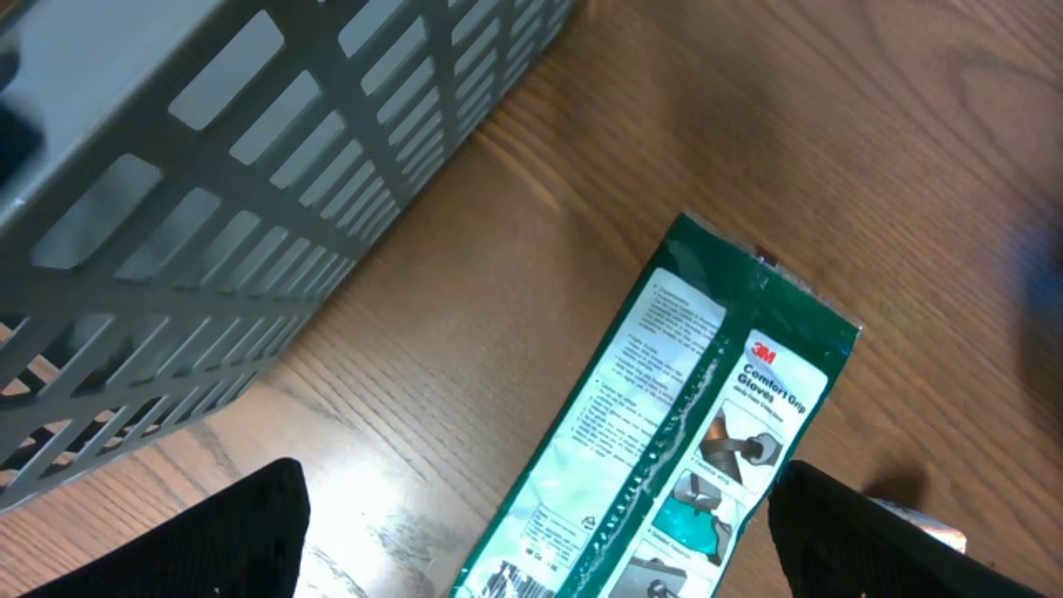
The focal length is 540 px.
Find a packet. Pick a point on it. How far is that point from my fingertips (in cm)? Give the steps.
Where the fingertips would meet: at (530, 491), depth ≈ 9.5 cm
Packet: at (706, 381), depth ≈ 32.7 cm
Forward = object depth − fingertip depth = 32.7 − 9.5 = 23.2 cm
Right of the fingertips ≈ 10.5 cm
Down from the fingertips ≈ 1.5 cm
Distance = √(forward² + right² + down²) = √(23.2² + 10.5² + 1.5²) = 25.5 cm
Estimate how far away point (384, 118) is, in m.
0.178
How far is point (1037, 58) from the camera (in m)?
0.373
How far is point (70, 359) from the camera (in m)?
0.134
